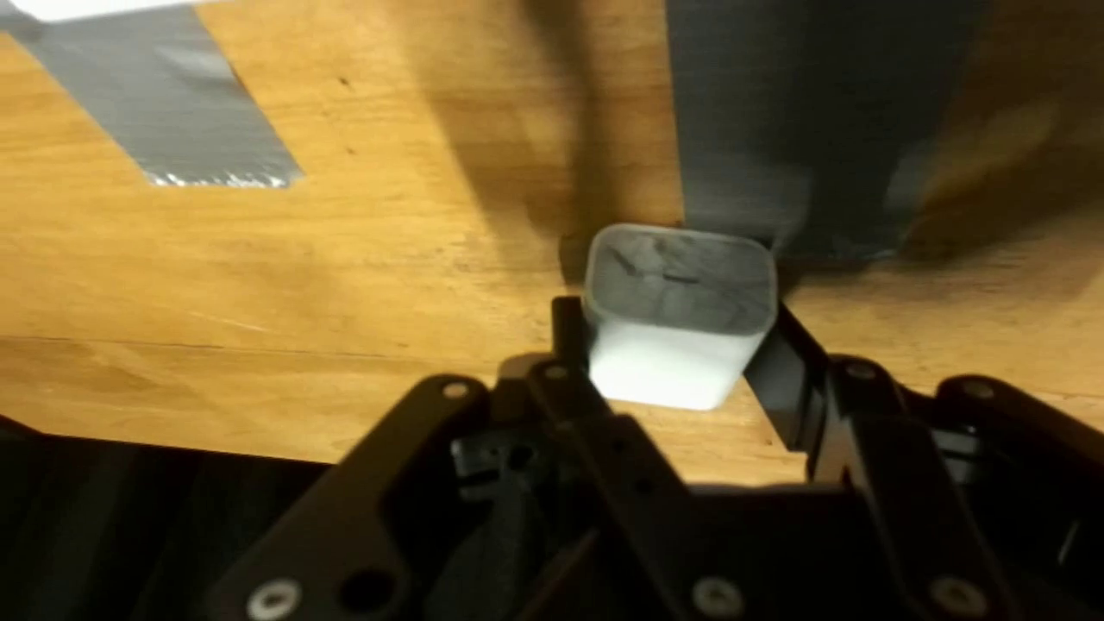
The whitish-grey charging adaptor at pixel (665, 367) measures 0.041 meters across.
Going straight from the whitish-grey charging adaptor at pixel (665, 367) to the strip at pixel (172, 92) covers 0.127 meters.
